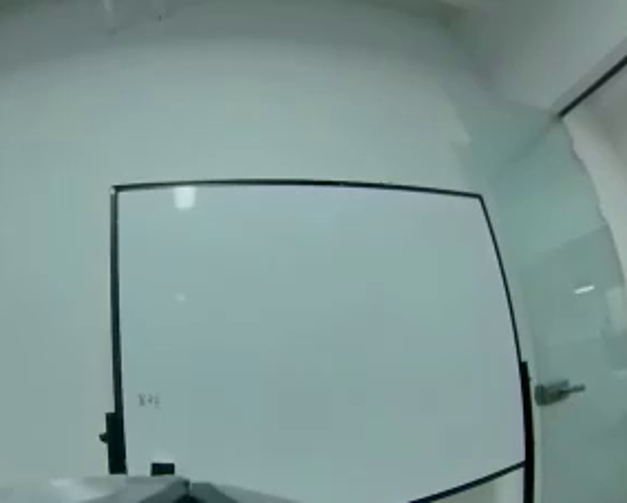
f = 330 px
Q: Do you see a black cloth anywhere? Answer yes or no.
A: No.
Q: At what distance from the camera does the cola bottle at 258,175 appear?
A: No cola bottle in view.
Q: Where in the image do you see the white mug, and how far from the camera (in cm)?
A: No white mug in this image.
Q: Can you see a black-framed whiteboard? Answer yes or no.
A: Yes.
